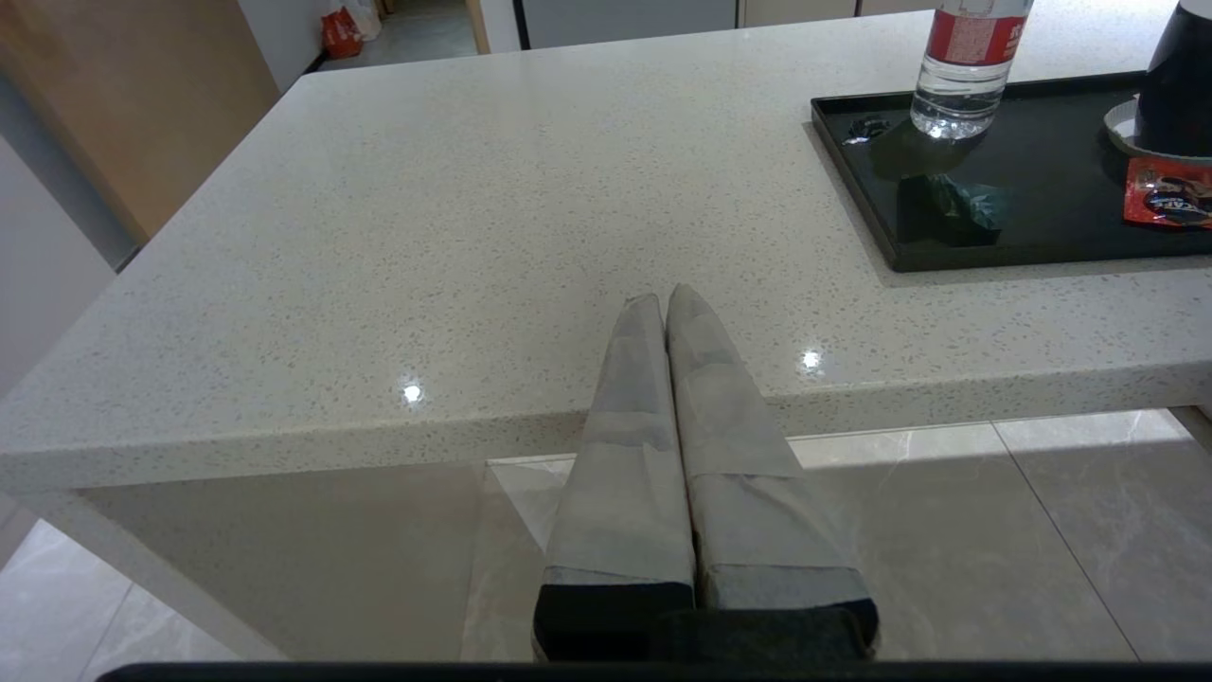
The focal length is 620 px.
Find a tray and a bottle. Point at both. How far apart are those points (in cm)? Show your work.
Tray: at (1045, 157), depth ≈ 47.0 cm
Bottle: at (949, 105), depth ≈ 48.8 cm
Difference across the image ≈ 8.0 cm
Depth difference = 48.8 − 47.0 = 1.8 cm
Straight-line distance = √(difference across the image² + depth difference²) = √(8.0² + 1.8²) = 8.2 cm
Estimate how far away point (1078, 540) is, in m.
1.094
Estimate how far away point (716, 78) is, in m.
0.648
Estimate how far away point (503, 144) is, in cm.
57.7
